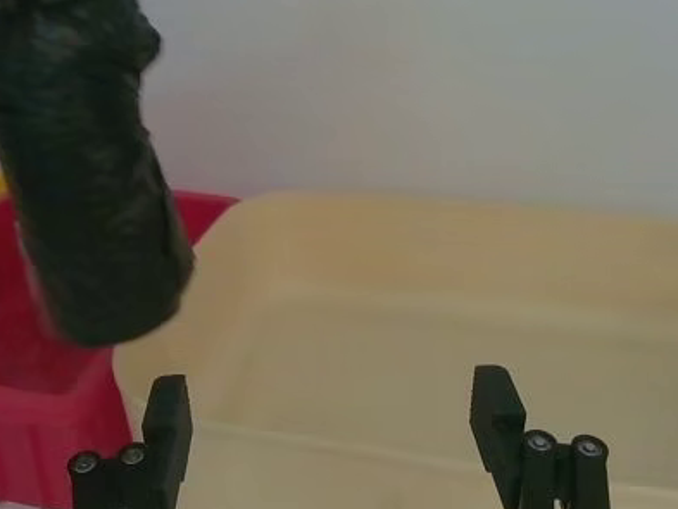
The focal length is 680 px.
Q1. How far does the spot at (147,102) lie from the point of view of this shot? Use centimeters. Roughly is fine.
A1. approximately 53 cm

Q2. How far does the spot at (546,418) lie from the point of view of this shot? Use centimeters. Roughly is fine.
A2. approximately 39 cm

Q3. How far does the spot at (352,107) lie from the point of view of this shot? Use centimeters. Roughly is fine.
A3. approximately 50 cm

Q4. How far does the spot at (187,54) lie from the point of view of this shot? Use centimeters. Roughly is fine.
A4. approximately 51 cm

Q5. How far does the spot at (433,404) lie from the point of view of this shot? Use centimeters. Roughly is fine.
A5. approximately 40 cm

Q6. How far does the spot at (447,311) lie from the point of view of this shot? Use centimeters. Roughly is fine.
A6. approximately 49 cm

